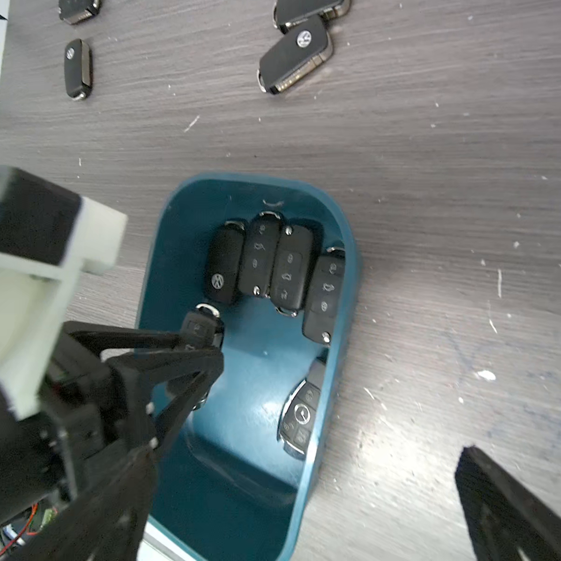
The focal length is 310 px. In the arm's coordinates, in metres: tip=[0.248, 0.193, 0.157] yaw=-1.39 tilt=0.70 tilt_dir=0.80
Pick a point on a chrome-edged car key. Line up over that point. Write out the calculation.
Chrome-edged car key: at (302, 404)
Where the gripper would land: (407, 375)
Offset right in the picture ≈ -0.076 m
Offset up in the picture ≈ -0.024 m
Picture right, in the arm's axes = (cos(yaw), sin(yaw)) = (cos(-1.39), sin(-1.39)) = (0.180, -0.984)
Picture up, in the arm's axes = (-sin(yaw), cos(yaw)) = (0.984, 0.180)
Move = offset right × picture right + offset up × picture up = -0.076 × (0.180, -0.984) + (-0.024) × (0.984, 0.180) = (-0.037, 0.070) m
Target = tip + move = (0.248, 0.193) + (-0.037, 0.070) = (0.211, 0.263) m
Length of the move = √((-0.037)² + 0.070²) = 0.079 m
Already lined up (within 0.02 m)? 0.079 ≥ 0.02, so no
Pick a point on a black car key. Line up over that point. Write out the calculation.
Black car key: at (302, 49)
Where the gripper would land: (407, 375)
Offset right in the picture ≈ -0.075 m
Offset up in the picture ≈ 0.242 m
Picture right, in the arm's axes = (cos(yaw), sin(yaw)) = (cos(-1.39), sin(-1.39)) = (0.180, -0.984)
Picture up, in the arm's axes = (-sin(yaw), cos(yaw)) = (0.984, 0.180)
Move = offset right × picture right + offset up × picture up = -0.075 × (0.180, -0.984) + 0.242 × (0.984, 0.180) = (0.225, 0.117) m
Target = tip + move = (0.248, 0.193) + (0.225, 0.117) = (0.473, 0.310) m
Length of the move = √(0.225² + 0.117²) = 0.254 m
Already lined up (within 0.02 m)? 0.254 ≥ 0.02, so no
